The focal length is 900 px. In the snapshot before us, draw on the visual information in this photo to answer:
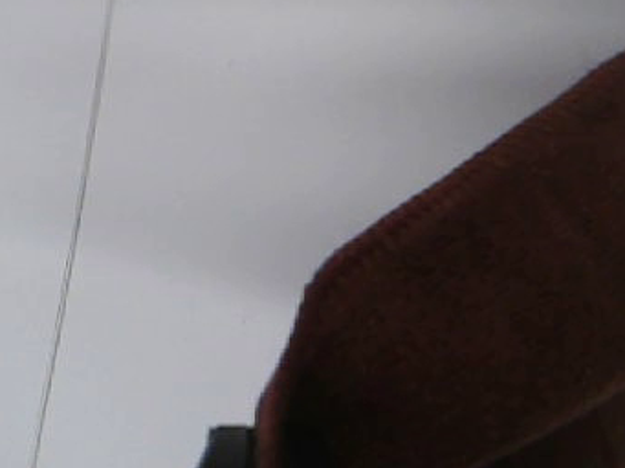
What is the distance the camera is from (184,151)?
51.5 cm

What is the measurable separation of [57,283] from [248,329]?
0.446ft

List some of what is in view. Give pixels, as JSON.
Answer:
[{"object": "towel", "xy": [554, 314]}]

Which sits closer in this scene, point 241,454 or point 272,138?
point 241,454

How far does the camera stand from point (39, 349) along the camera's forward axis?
54.4cm

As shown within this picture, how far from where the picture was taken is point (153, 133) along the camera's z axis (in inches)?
20.68

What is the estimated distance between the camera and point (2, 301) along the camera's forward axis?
560 millimetres

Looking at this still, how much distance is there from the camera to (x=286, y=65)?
1.619ft

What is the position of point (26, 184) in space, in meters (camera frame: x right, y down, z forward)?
(-0.180, -0.031, 0.562)

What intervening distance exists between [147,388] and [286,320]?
96 mm

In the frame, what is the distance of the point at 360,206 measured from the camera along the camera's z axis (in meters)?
0.465

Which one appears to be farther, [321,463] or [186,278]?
[186,278]

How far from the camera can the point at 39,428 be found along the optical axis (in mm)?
536

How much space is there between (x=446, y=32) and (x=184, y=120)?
6.13 inches

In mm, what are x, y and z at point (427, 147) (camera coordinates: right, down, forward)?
(57, -43, 454)

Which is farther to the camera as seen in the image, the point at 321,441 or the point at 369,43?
the point at 369,43

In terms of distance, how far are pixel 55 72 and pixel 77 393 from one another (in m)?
0.200

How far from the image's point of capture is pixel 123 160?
53.2cm
